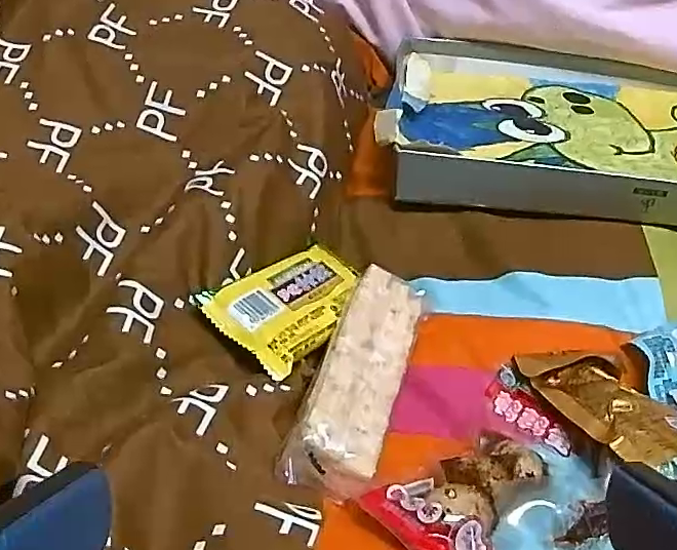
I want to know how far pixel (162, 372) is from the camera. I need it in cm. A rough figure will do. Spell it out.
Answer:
thirty-three centimetres
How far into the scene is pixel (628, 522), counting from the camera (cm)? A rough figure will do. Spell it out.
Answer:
twelve centimetres
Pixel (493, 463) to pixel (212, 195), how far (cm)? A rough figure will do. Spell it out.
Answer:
twenty centimetres
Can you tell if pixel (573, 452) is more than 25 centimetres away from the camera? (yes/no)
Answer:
yes
